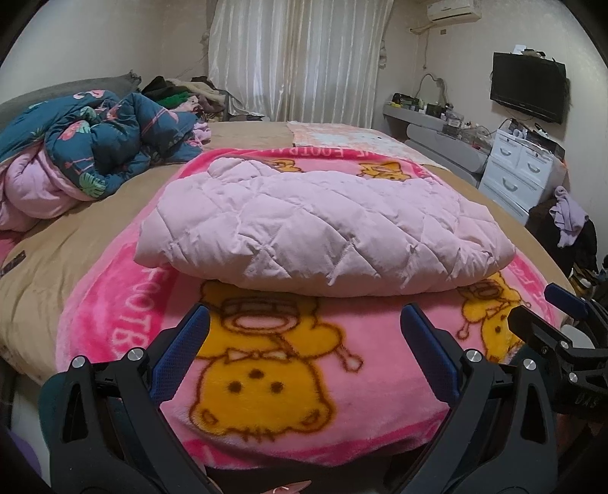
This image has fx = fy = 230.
Quick one: depth of the spot at 453,112?
Options: 1836 mm | 1289 mm
1836 mm

Depth reading at the spot at 146,263?
Options: 236 mm | 64 mm | 33 mm | 123 mm
236 mm

Distance from the spot at 294,282 to the spot at 453,112?
Options: 1111 mm | 2670 mm | 1722 mm
2670 mm

Work out how far the spot at 146,263 is from the spot at 357,436.
Options: 1870 mm | 563 mm | 309 mm | 1026 mm
309 mm

From the camera's viewpoint, is the spot at 294,282 closer in than the spot at 171,83?
Options: No | Yes
Yes

Need the closer of the spot at 398,163 and the spot at 298,73 to the camera.
Options: the spot at 398,163 | the spot at 298,73
the spot at 398,163

Find out if the spot at 357,436 is farther than 300 mm from the camera
Options: Yes | No
No

